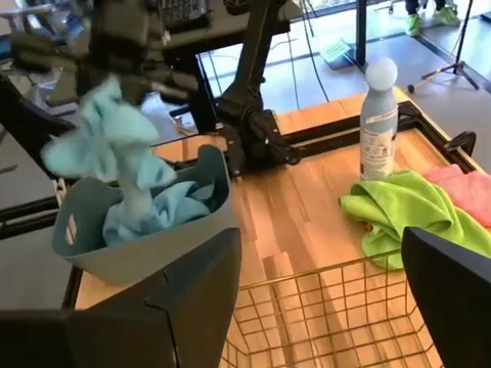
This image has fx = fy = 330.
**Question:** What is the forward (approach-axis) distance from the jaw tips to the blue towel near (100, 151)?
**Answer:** around 10.5 in

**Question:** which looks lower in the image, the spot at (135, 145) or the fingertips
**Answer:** the fingertips

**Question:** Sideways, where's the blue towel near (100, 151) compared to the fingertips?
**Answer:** 9.1 in left

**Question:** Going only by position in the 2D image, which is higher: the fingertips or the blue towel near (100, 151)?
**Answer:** the blue towel near (100, 151)

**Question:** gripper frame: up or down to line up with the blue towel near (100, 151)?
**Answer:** down

